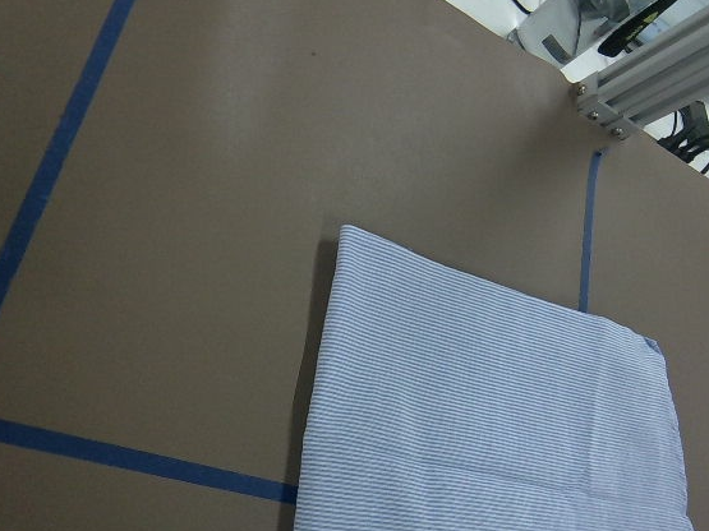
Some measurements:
Operator: Report the point-to-point distance between the spot at (174, 449) and the spot at (556, 151). (in millimetres) Number only.
Robot: 398
Operator: Report the point-to-point distance between the spot at (194, 267) and the spot at (699, 235). (in millimetres) Number only.
Robot: 517
Operator: Report the point-to-point distance between the spot at (705, 341) and the spot at (503, 102). (in millimetres) Number only.
Robot: 303
Operator: I want to know how far the spot at (705, 341) is from the camera. (in millimetres) Number only.
Robot: 566
Operator: Report the depth difference of the spot at (699, 235) with respect to the spot at (556, 151). (in millimetres) Number only.
Robot: 82
Operator: Would you say the spot at (194, 267) or the spot at (440, 354) is farther from the camera?
Robot: spot at (440, 354)
Operator: does the spot at (503, 102) exceed 330 mm in distance from the camera
Return a boolean.
Robot: true
Operator: Compute the depth of the spot at (174, 449) in camera coordinates. (in millimetres) Number only.
Robot: 307
